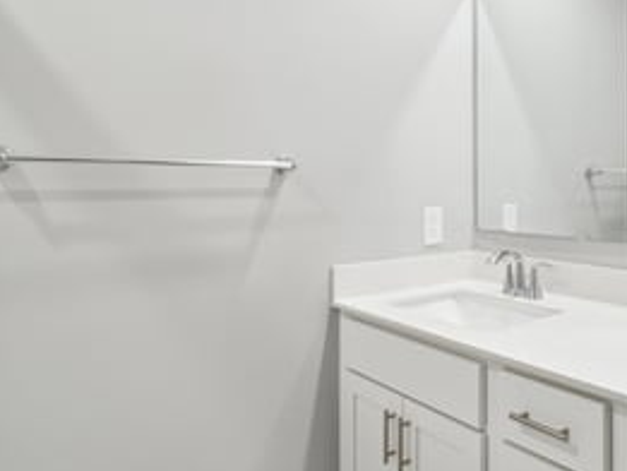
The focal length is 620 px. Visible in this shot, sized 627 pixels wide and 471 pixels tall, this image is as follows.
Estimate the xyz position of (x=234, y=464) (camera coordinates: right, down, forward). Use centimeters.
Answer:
(-18, 60, 181)

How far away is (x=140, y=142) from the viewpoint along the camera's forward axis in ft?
5.36

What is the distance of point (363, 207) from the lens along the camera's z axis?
6.44 feet

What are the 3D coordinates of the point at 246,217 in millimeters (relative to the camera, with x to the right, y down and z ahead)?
(-160, -56, 1772)

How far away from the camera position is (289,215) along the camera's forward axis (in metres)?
1.83

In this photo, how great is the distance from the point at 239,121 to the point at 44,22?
0.48 meters

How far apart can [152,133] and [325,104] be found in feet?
1.64

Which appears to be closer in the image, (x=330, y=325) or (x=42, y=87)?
(x=42, y=87)

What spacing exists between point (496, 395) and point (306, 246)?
743 millimetres

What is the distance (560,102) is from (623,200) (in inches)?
15.7

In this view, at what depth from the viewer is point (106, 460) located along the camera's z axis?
1656 mm

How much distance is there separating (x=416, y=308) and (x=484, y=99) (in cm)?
79

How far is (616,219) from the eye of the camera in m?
1.67

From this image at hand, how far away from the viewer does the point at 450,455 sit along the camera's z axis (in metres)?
1.48

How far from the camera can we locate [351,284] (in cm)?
194

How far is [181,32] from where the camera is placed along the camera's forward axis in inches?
65.3

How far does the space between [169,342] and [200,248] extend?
0.24 meters

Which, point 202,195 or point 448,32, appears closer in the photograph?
point 202,195

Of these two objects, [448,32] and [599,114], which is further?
[448,32]

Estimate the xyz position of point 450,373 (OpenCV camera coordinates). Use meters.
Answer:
(0.34, 0.33, 1.46)

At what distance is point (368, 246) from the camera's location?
6.51ft
